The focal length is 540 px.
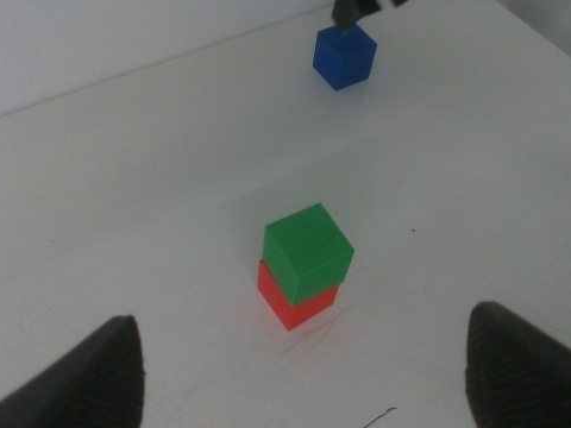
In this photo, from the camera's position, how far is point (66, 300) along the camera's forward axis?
489 mm

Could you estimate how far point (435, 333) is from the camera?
484 mm

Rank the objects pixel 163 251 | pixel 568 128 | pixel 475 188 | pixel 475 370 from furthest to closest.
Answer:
pixel 568 128
pixel 475 188
pixel 163 251
pixel 475 370

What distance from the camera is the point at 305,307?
0.443 meters

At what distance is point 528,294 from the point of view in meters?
0.511

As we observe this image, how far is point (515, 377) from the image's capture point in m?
0.096

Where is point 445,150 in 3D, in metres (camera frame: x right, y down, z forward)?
(0.187, -0.074, 0.628)

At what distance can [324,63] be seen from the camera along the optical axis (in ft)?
2.211

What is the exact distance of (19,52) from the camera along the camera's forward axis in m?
0.541

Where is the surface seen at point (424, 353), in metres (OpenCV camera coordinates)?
(0.121, 0.123, 0.472)

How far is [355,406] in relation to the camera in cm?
44.2

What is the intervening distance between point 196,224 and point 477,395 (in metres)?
0.462

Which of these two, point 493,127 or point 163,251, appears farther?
point 493,127

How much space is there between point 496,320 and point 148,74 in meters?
0.647

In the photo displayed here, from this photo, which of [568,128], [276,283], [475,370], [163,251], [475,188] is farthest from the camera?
[568,128]

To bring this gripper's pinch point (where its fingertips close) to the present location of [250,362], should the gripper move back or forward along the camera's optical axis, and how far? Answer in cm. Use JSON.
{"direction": "forward", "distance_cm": 34.1}

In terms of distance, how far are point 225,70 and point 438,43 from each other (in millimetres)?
303

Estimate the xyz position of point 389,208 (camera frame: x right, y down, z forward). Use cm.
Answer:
(11.1, -0.6, 57.4)

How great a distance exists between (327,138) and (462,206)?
0.570 feet

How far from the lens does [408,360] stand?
1.535 ft

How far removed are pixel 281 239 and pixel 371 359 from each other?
152mm

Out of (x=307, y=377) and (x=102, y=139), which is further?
(x=102, y=139)

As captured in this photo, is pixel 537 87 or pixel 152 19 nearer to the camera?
pixel 152 19

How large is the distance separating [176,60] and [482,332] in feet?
2.140

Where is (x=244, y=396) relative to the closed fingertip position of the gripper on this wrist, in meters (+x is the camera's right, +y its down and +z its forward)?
(-0.039, 0.118, 0.323)

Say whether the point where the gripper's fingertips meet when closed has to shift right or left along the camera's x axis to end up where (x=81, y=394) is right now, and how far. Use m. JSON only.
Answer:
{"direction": "left", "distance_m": 0.039}

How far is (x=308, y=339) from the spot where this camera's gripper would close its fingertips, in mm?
365
